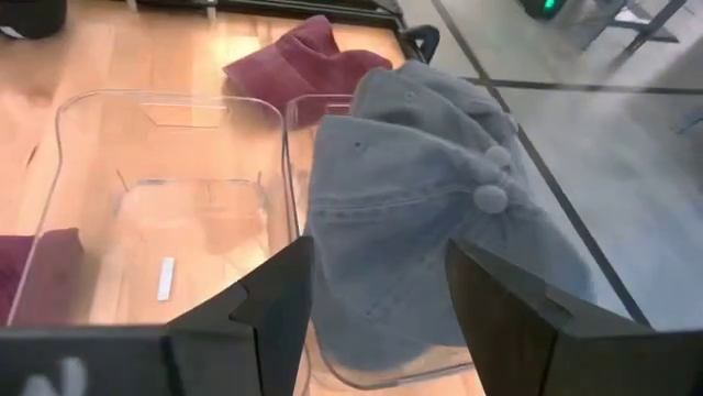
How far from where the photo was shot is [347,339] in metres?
0.224

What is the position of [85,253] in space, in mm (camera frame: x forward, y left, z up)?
(315, 237, -49)

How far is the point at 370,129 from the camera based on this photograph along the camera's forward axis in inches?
7.84

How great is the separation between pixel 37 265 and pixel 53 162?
14.1 centimetres

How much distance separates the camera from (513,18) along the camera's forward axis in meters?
2.888

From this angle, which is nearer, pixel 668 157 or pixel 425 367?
pixel 425 367

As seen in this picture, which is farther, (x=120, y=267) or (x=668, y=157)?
(x=668, y=157)

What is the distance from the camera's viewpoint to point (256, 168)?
41.2cm

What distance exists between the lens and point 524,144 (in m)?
1.993

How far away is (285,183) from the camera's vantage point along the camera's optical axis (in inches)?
16.14

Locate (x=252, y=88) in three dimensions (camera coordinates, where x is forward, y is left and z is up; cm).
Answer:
(44.2, 12.3, 13.6)

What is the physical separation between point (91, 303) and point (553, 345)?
34.8 centimetres

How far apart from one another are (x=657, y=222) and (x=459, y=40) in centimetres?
162.7

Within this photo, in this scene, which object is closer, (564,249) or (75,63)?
(564,249)

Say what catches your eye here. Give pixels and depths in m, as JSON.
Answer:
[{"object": "grey hat", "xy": [378, 287], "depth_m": 0.215}]

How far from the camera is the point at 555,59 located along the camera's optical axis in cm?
264.5

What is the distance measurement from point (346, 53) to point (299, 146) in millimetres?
141

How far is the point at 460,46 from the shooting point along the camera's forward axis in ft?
7.984
